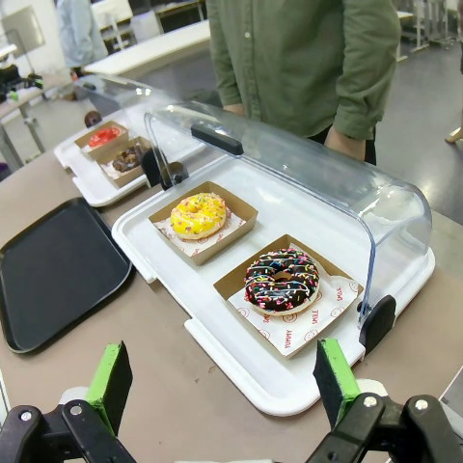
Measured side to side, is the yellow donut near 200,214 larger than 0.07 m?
yep
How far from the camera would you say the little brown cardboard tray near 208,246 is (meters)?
around 0.515 m
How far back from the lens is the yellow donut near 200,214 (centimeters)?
around 51.8 cm
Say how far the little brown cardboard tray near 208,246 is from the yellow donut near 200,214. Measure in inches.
around 1.9 in
